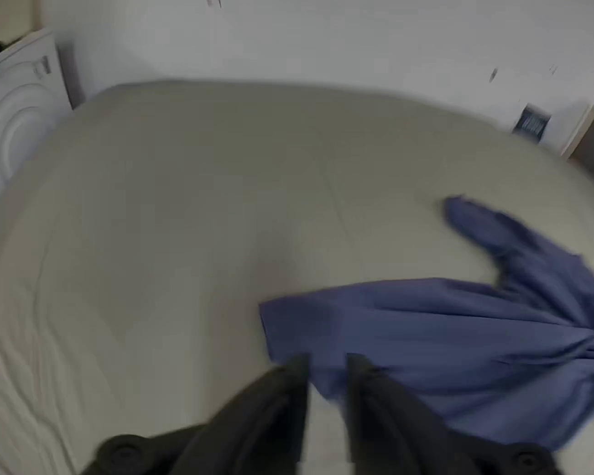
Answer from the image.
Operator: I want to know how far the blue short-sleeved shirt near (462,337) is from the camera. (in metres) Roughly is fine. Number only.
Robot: 0.20
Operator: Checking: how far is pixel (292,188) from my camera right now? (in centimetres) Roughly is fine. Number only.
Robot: 35
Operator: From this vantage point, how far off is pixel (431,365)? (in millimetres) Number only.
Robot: 194
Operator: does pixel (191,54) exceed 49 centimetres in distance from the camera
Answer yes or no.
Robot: yes
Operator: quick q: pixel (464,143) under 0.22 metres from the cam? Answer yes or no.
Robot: no
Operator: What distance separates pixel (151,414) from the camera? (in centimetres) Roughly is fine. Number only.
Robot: 17
